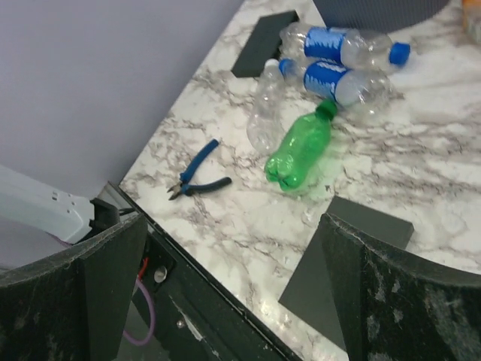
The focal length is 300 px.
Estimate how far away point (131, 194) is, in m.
0.712
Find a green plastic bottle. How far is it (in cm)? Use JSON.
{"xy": [306, 141], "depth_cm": 42.2}
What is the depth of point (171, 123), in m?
0.749
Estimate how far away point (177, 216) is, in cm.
58.5
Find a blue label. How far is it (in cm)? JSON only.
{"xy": [323, 75], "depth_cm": 45.1}
